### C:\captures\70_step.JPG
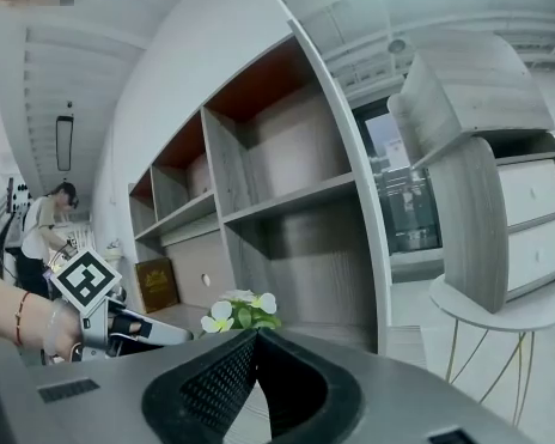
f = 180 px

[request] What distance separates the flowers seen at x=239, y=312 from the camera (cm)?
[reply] 22.4 cm
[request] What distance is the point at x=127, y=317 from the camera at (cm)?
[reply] 15.2 cm
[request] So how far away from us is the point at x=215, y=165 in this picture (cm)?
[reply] 35.9 cm
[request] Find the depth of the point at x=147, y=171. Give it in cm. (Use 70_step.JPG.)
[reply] 54.8 cm
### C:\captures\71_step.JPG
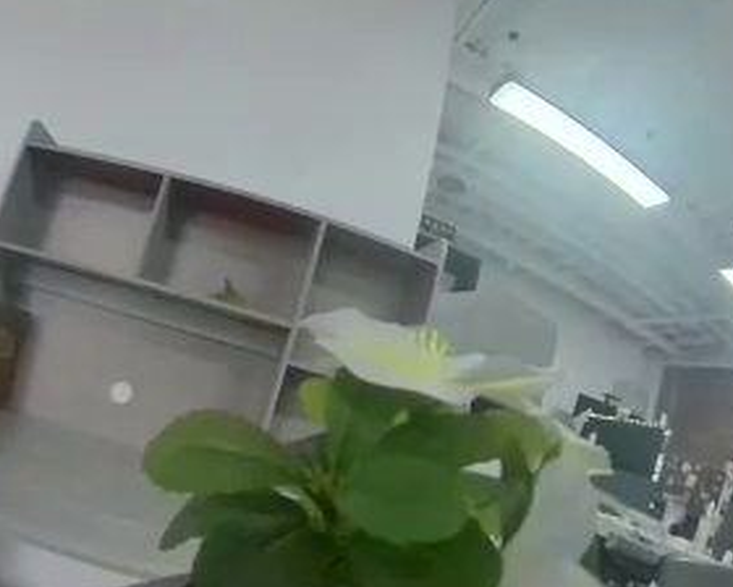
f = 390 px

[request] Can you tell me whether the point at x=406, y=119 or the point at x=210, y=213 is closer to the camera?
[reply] the point at x=210, y=213
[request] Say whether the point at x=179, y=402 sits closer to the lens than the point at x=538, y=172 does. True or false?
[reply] true
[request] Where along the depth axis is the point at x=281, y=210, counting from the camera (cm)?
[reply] 75.6 cm
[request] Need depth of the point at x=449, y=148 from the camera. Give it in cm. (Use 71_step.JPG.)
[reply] 291.1 cm
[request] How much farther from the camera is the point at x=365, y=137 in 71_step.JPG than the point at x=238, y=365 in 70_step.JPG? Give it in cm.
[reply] 92.0 cm
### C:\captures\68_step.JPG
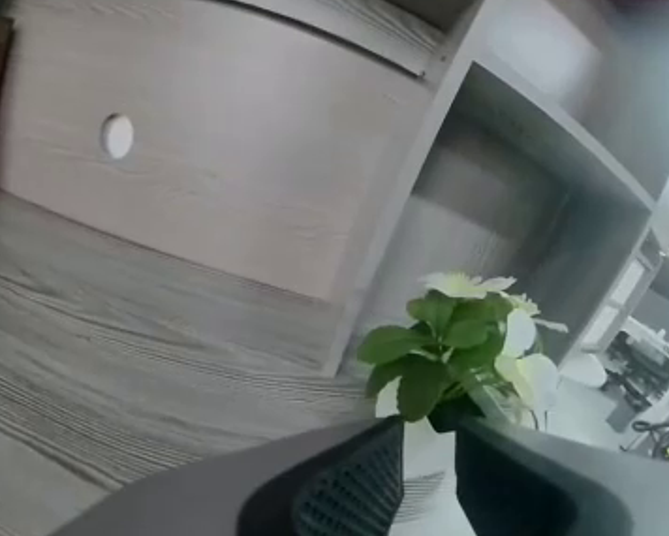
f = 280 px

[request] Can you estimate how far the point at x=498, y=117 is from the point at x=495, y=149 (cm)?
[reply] 7.6 cm
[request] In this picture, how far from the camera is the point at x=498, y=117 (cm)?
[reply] 21.4 cm
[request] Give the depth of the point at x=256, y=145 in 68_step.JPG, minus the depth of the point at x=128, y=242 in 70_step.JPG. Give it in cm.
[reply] -84.1 cm
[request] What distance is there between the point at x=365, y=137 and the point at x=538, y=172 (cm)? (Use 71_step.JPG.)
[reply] 235.3 cm
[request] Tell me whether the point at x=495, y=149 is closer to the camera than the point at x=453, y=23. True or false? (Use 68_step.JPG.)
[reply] false
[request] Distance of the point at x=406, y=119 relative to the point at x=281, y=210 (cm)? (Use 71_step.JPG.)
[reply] 49.5 cm
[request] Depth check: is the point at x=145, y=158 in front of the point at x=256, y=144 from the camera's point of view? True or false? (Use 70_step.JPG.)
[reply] false
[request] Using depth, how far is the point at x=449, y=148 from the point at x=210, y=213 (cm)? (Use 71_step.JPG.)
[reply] 243.7 cm
